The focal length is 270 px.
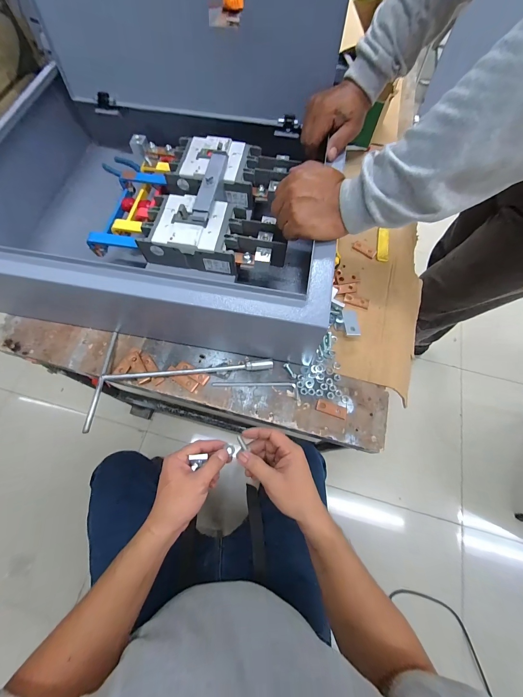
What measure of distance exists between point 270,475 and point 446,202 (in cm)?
37.8

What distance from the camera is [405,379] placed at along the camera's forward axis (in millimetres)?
515

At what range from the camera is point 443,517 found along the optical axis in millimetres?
968

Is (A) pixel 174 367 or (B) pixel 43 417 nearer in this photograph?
(A) pixel 174 367

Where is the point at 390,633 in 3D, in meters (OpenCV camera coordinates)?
(0.156, 0.344, 0.328)

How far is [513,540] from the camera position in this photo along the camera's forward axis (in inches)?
41.49

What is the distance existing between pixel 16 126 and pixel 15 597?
4.909 ft

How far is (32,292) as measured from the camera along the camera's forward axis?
589 millimetres

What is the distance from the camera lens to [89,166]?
24.29 inches

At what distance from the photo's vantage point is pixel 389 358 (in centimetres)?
47.3

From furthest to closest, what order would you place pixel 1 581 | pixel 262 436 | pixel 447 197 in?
pixel 1 581, pixel 262 436, pixel 447 197

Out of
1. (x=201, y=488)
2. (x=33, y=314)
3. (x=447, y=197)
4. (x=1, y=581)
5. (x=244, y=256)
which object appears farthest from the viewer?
(x=1, y=581)

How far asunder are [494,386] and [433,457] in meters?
0.42

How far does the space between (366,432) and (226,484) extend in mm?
687

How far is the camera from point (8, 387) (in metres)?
1.12

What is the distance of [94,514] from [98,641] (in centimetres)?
30.6

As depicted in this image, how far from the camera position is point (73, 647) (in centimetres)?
28.0

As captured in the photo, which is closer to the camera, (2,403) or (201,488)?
(201,488)

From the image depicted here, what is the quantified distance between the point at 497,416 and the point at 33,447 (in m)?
1.91

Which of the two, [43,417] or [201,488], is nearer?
[201,488]

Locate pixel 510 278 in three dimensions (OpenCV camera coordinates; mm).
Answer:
(489, -136, 533)

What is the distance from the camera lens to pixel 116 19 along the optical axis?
51.5cm

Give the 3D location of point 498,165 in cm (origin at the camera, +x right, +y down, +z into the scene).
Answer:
(21.3, -16.4, 24.4)
